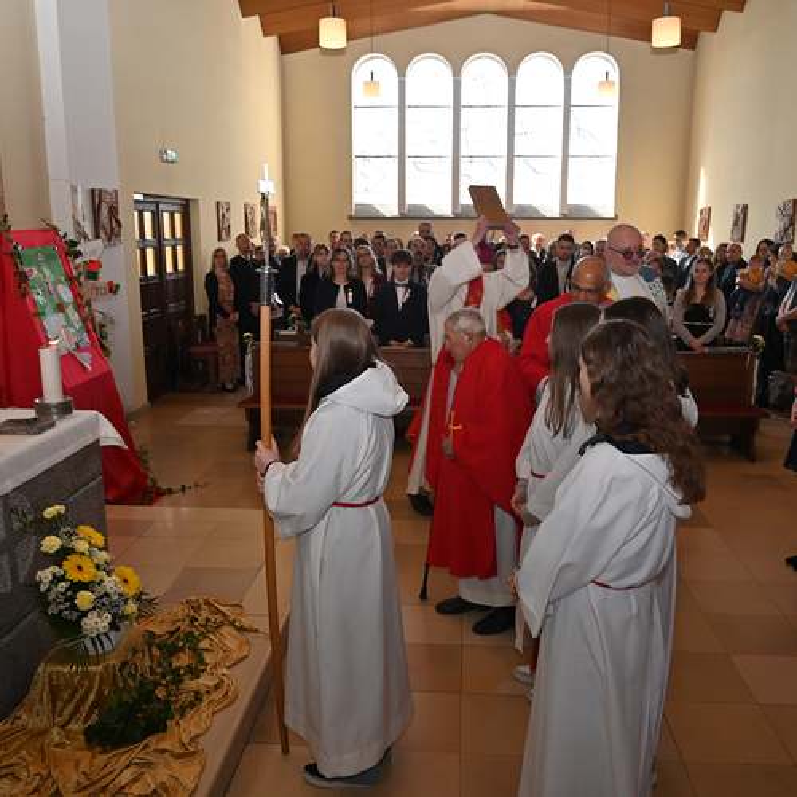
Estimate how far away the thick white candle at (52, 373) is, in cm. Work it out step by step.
Endpoints: (49, 344), (54, 402)
Real span: about 24.6 cm
Apparent span = sqrt((54 - 49)^2 + (402 - 344)^2) = 58 px
Focal length: about 830 px
Depth = focal length * real span / apparent span = 830 * 24.6 / 58 = 352.0 cm
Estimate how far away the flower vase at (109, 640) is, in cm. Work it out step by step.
Endpoints: (123, 623), (91, 656)
Real span: about 16.6 cm
Apparent span = sqrt((123 - 91)^2 + (656 - 623)^2) = 46 px
Depth = focal length * real span / apparent span = 830 * 16.6 / 46 = 299.5 cm
